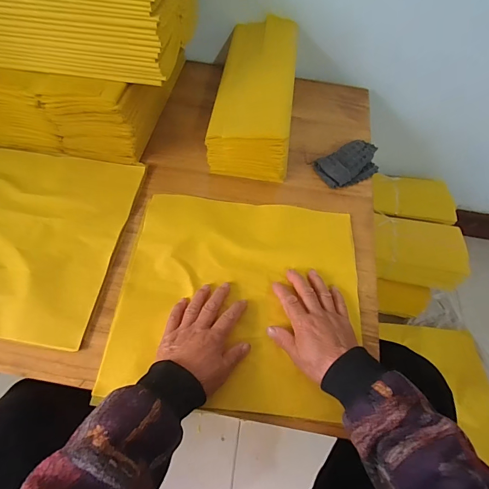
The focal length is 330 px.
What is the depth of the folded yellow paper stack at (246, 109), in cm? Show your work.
Edge pixels: (270, 14), (254, 179)
Actual span ≈ 29.9 cm
Apparent span = sqrt((270 - 254)^2 + (179 - 14)^2) = 166 px
Depth = focal length * actual span / apparent span = 330 * 29.9 / 166 = 59.4 cm
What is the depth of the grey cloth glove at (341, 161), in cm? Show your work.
Edge pixels: (319, 176), (377, 147)
Actual span ≈ 11.4 cm
Apparent span = sqrt((377 - 319)^2 + (176 - 147)^2) = 65 px
Depth = focal length * actual span / apparent span = 330 * 11.4 / 65 = 57.9 cm
